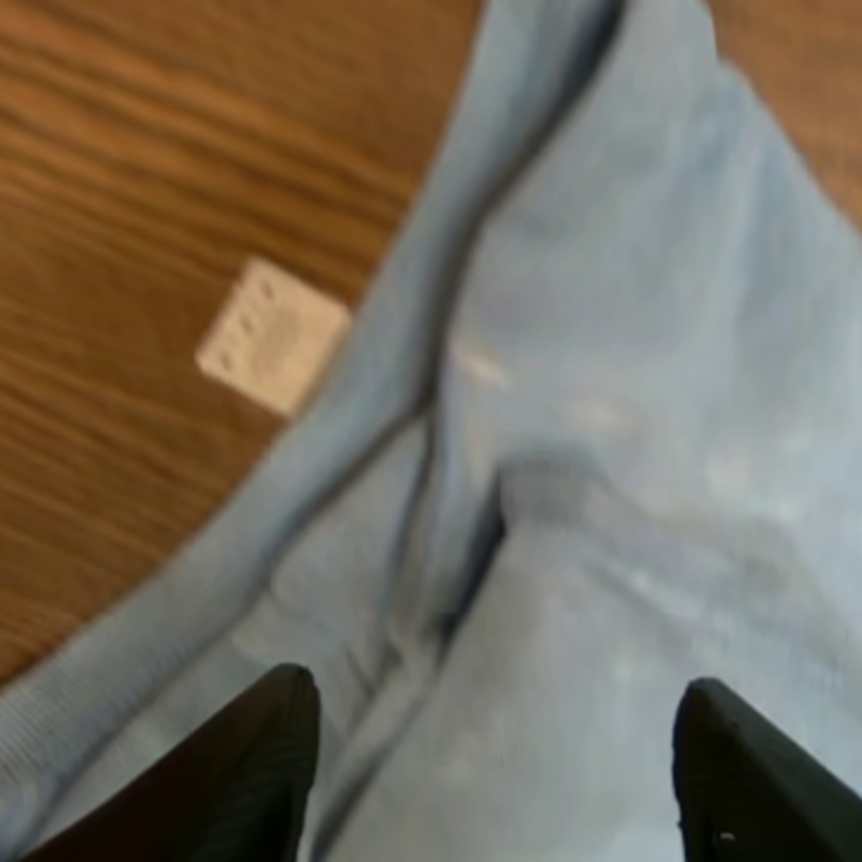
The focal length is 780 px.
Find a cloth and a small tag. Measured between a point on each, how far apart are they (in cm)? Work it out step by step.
Cloth: at (657, 465), depth ≈ 16.7 cm
Small tag: at (278, 326), depth ≈ 16.6 cm
Offset across the image ≈ 8.6 cm
Depth offset = 16.7 - 16.6 = 0.1 cm
Total distance = sqrt(offset across the image^2 + depth offset^2) = sqrt(8.6^2 + 0.1^2) = 8.6 cm
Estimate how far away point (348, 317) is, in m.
0.167
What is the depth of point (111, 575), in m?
0.169
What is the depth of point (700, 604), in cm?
16.8
